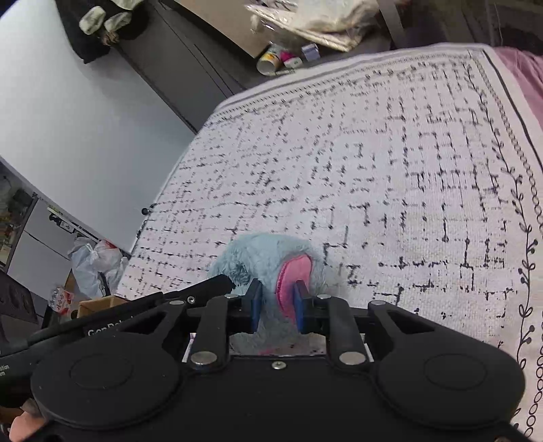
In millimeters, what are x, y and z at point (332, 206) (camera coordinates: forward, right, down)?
(278, 59, -19)

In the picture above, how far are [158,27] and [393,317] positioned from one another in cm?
147.4

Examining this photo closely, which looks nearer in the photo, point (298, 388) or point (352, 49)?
point (298, 388)

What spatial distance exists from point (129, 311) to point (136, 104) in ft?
5.233

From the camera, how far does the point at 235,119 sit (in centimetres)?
54.0

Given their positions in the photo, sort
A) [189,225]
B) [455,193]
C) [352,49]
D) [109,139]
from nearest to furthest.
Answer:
[455,193]
[189,225]
[352,49]
[109,139]

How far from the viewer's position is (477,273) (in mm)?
156

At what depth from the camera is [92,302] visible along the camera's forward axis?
30.2 centimetres

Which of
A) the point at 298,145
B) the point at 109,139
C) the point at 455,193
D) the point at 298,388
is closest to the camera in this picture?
the point at 298,388

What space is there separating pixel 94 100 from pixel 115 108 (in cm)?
15.2

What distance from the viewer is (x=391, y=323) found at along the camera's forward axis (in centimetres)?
7.2

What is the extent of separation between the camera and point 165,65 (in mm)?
1137

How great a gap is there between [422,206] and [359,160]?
0.110m

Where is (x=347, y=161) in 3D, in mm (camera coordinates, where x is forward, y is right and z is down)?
(309, 87, -80)

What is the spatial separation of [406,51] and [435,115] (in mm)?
207

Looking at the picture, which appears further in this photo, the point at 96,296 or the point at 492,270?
the point at 96,296

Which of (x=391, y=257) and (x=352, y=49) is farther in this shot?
(x=352, y=49)

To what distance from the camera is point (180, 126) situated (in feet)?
5.051

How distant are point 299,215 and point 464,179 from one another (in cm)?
19.4

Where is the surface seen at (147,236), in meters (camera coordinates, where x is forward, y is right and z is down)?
(0.467, -0.267, 0.025)

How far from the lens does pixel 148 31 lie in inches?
36.07

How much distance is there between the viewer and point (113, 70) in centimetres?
105.8

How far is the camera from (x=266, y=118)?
472 millimetres
